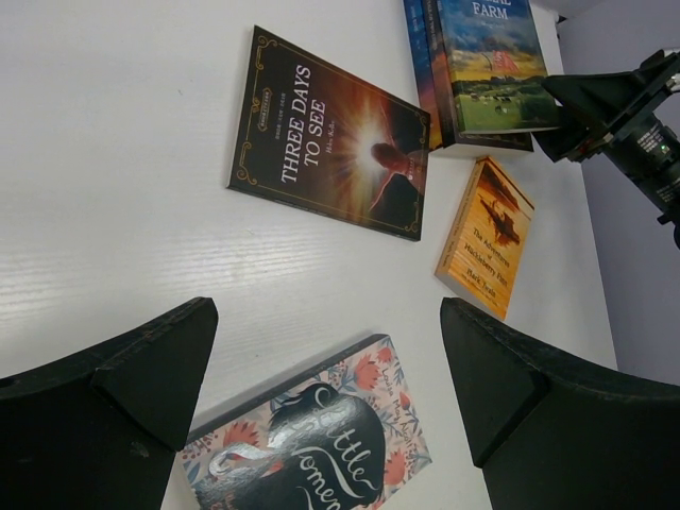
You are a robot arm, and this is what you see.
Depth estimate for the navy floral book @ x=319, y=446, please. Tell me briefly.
The navy floral book @ x=319, y=446 sits 32.5 cm from the camera.
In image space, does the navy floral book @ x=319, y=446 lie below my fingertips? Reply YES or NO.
YES.
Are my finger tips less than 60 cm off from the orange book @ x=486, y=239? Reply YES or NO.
YES
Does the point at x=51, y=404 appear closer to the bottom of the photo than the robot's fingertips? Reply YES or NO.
YES.
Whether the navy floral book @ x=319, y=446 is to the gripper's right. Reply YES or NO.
NO
